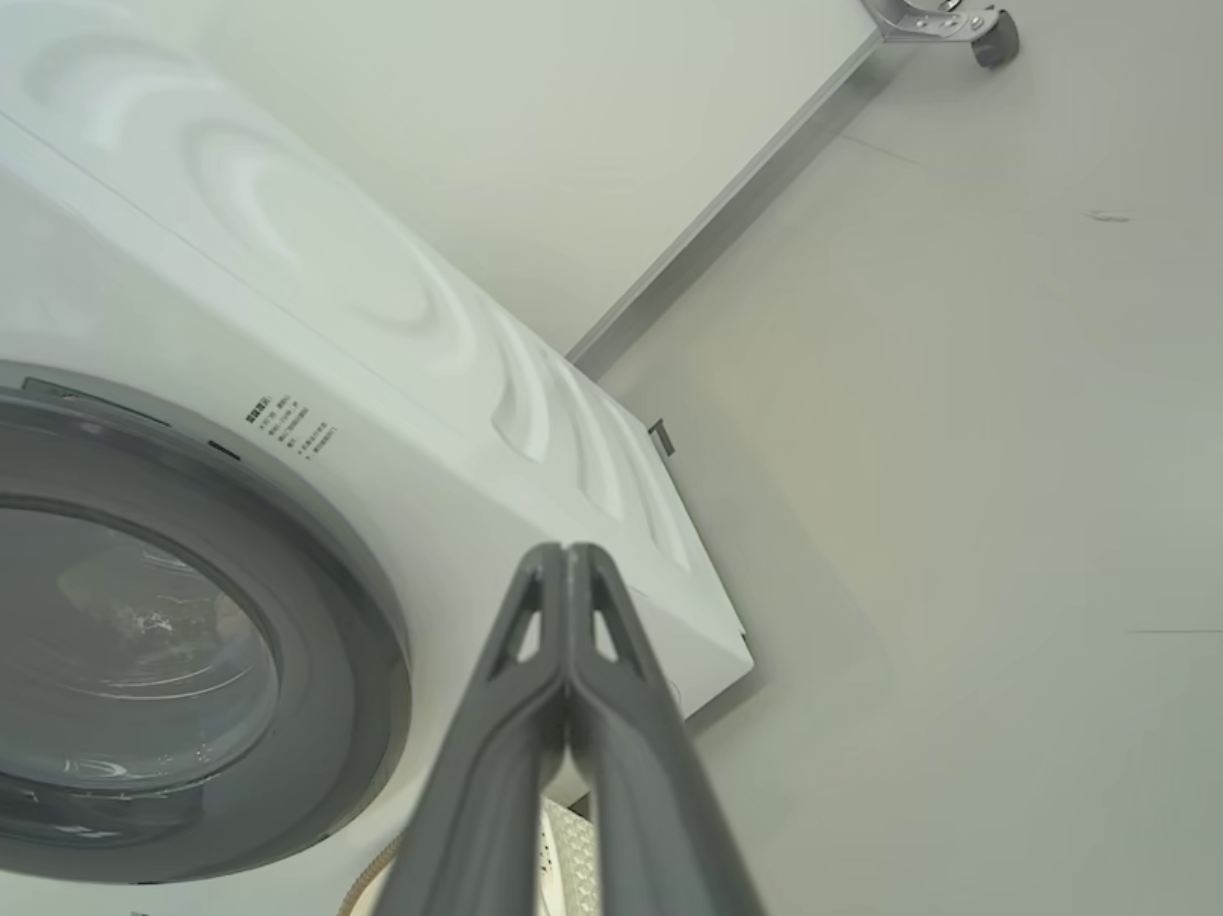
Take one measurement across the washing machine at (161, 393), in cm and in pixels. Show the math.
Actual size ≈ 77.9 cm
Edges: (161, 44), (161, 913)
Size in pixels = 913 − 44 = 869 px
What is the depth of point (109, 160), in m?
0.412
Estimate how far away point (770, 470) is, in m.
0.800
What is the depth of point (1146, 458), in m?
0.511
